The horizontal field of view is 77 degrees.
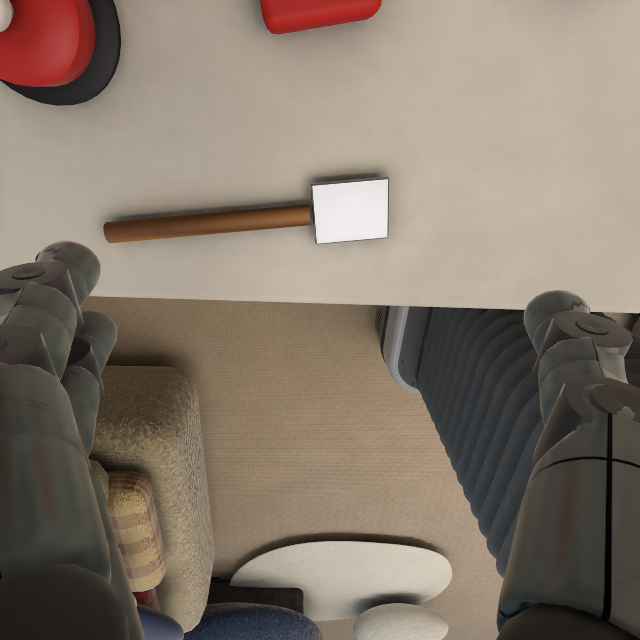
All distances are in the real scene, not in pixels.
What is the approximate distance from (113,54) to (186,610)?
1.674 m

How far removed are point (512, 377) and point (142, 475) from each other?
2.905 ft

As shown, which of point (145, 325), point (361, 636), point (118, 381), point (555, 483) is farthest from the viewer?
point (361, 636)

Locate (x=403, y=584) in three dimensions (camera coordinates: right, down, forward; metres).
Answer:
(0.427, 1.352, 2.044)

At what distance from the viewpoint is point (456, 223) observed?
0.361m

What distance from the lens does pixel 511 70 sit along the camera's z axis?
30.4cm

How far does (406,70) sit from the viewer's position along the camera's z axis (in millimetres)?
300

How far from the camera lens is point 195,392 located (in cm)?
125.8

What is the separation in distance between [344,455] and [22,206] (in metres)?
1.511

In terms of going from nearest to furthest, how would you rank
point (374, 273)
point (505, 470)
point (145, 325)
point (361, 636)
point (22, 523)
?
point (22, 523)
point (374, 273)
point (505, 470)
point (145, 325)
point (361, 636)

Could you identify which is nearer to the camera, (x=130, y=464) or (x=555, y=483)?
(x=555, y=483)

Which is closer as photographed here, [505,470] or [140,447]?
[505,470]

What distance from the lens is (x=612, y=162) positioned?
0.343 metres

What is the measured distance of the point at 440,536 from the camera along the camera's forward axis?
6.476 feet

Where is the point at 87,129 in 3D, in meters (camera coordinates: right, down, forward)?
(-0.178, -0.146, 0.306)

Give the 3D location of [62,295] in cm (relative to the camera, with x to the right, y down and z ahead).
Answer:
(-6.0, -0.6, 9.4)

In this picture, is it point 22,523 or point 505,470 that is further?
point 505,470

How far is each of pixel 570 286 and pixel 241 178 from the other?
334 millimetres

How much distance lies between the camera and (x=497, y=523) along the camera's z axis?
0.687 metres

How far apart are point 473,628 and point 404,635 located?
864mm

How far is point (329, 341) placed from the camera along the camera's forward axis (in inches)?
53.87

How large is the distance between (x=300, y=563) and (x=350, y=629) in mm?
889

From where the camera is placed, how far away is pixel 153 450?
1.023m
